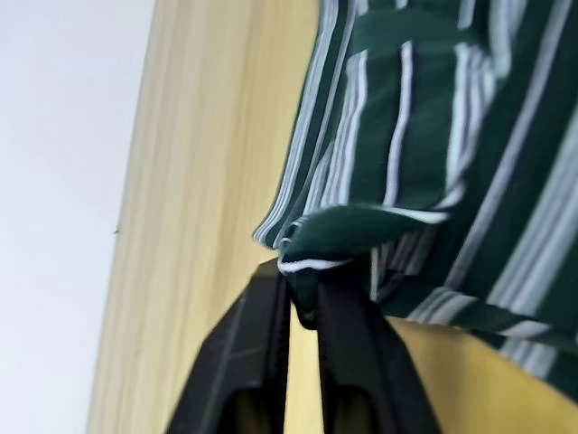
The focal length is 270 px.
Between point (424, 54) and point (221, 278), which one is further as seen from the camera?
point (221, 278)

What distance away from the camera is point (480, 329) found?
10.3 cm

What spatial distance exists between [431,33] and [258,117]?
0.456ft

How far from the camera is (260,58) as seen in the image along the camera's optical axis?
23.9 centimetres

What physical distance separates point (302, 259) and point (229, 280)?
16.6 cm

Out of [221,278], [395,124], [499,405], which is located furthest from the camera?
[221,278]

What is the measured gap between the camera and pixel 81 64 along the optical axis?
1.733 feet

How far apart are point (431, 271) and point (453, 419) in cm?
5.7

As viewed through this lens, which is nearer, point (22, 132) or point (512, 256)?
point (512, 256)

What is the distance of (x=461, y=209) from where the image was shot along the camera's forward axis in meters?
0.10

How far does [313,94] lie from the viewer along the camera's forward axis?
18.6cm

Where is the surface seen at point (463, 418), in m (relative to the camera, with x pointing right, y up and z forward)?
(0.065, -0.070, 0.103)

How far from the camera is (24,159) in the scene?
486 millimetres

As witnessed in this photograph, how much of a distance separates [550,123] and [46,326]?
74.4 cm

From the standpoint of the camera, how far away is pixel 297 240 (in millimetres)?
75

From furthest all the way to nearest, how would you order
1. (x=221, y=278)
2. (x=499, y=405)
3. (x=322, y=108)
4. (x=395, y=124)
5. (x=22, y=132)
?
(x=22, y=132), (x=221, y=278), (x=322, y=108), (x=395, y=124), (x=499, y=405)

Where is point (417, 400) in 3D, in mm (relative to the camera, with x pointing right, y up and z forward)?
(23, -31, 51)

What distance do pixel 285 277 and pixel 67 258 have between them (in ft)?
2.11

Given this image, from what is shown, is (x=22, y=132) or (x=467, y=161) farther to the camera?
(x=22, y=132)

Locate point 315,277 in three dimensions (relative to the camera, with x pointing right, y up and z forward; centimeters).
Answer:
(0.6, -1.1, 7.2)

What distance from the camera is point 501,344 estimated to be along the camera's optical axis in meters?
0.10

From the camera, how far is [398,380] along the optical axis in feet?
0.18

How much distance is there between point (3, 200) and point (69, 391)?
39.5 centimetres
